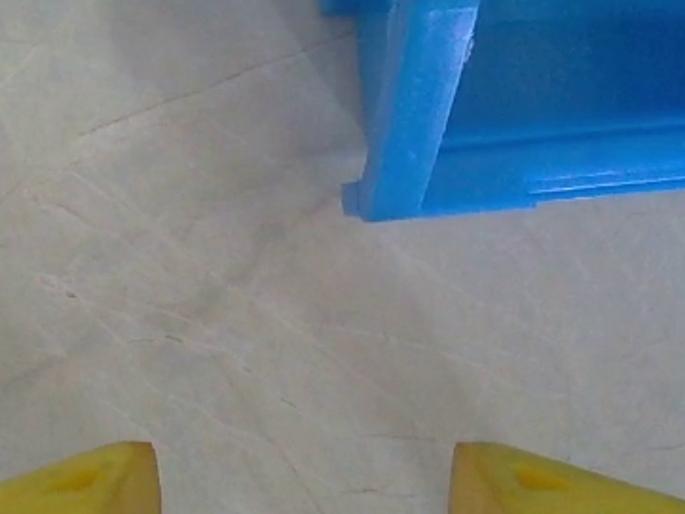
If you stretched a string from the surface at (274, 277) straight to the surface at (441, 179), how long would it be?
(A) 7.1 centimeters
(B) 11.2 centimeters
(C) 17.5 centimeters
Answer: A
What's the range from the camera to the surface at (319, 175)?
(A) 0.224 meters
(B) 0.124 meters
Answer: A
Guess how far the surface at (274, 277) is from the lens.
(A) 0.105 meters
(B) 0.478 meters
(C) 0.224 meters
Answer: C
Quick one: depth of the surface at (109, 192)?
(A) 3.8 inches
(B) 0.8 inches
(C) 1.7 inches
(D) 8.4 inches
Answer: D
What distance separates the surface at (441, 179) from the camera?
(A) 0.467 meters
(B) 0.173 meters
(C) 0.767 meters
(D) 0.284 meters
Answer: B
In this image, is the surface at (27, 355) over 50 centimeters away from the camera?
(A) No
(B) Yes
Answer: A
